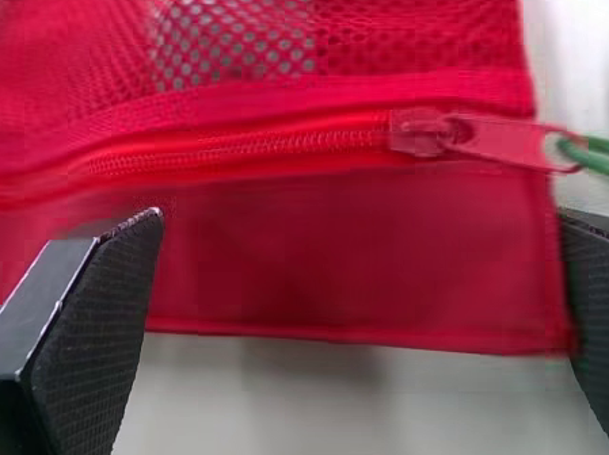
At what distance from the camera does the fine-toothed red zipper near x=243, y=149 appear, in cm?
about 10.0 centimeters
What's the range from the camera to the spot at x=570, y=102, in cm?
about 10.9 centimeters
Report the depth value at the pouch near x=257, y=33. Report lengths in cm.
about 10.4 centimeters
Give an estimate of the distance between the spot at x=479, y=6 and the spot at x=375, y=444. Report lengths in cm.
about 8.5 centimeters
